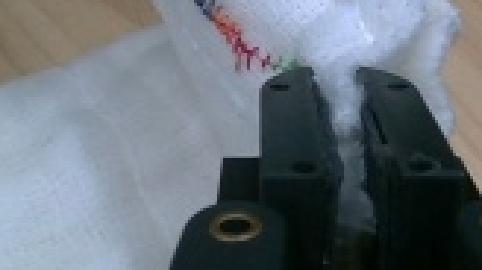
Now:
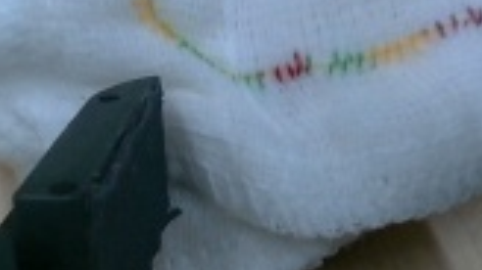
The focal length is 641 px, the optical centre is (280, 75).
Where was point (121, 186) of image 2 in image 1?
on the gripper
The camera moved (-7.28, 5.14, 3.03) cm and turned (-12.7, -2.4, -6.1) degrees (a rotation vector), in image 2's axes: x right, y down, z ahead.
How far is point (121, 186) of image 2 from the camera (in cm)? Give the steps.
Match in image 1: it moves with the camera, so can't triangulate
Depth ≈ 6.9 cm
